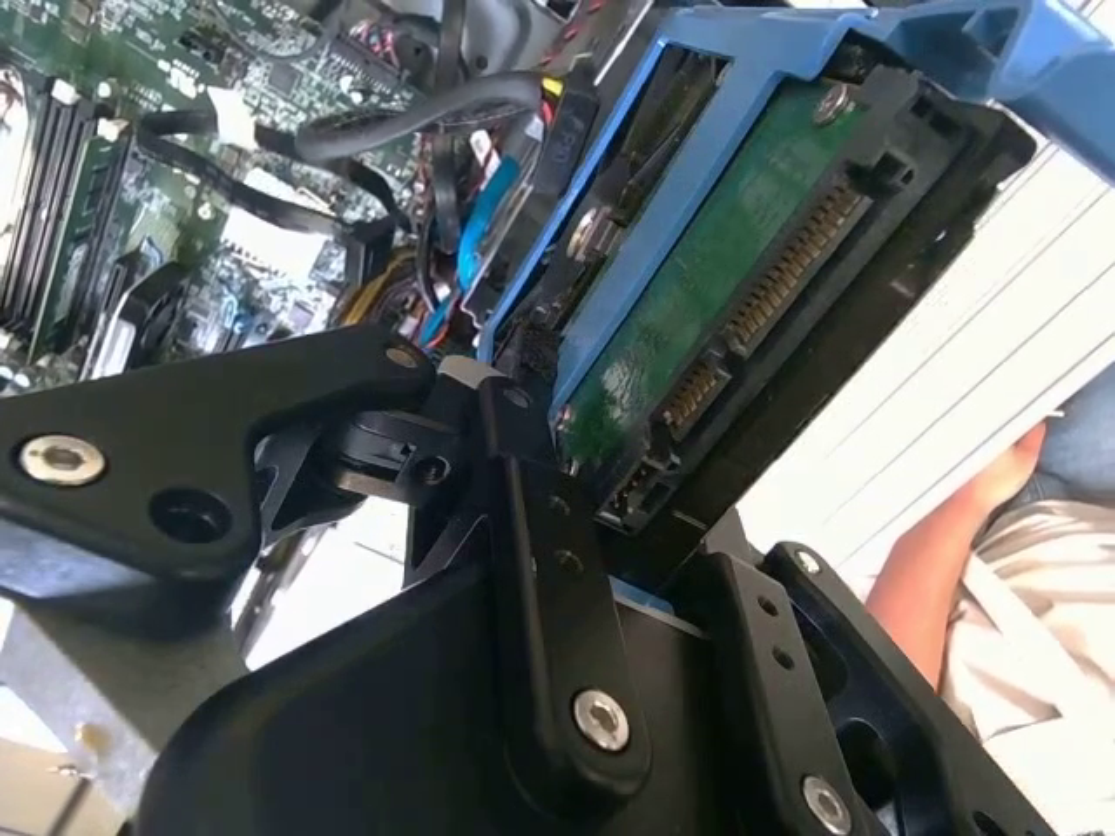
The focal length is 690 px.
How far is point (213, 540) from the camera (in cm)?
6.7
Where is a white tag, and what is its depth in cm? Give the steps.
Location: (234, 117)
Edges: (227, 89), (240, 147)
Size in the image = √((240 - 227)² + (147 - 89)²) = 59 px
Physical size ≈ 1.8 cm
Depth = focal length × physical size / size in the image = 690 × 1.8 / 59 = 21.1 cm
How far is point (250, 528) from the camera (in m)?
0.068
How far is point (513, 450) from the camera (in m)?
0.102
